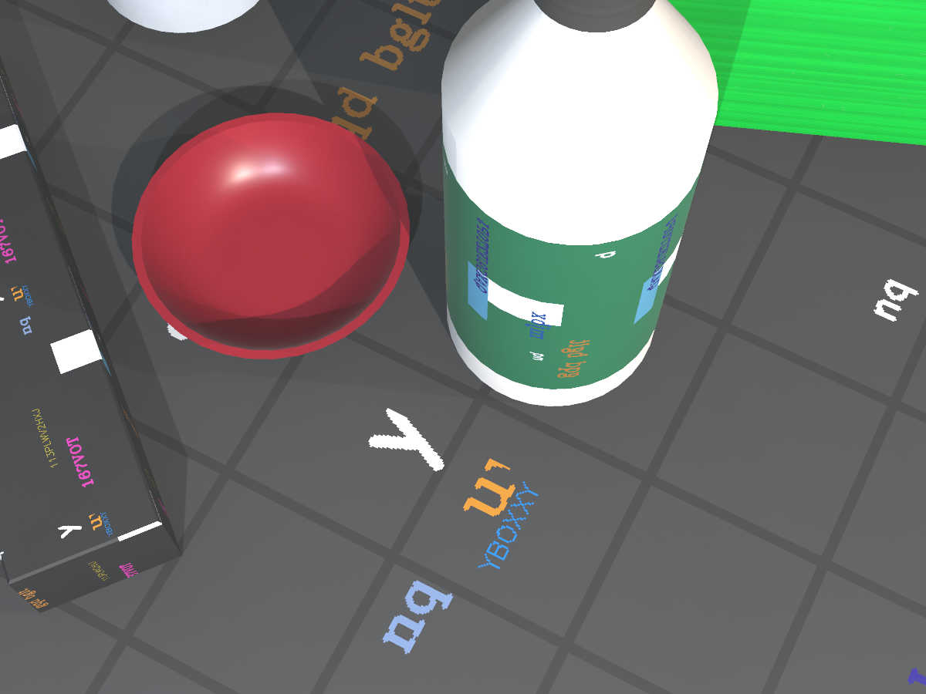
the bowl how wide
Tell me briefly.
=> Just about 3.5 inches.
Looking at this photo, what's the depth of the bowl? Answer in a sentence.
=> I'd say 19.9 inches.
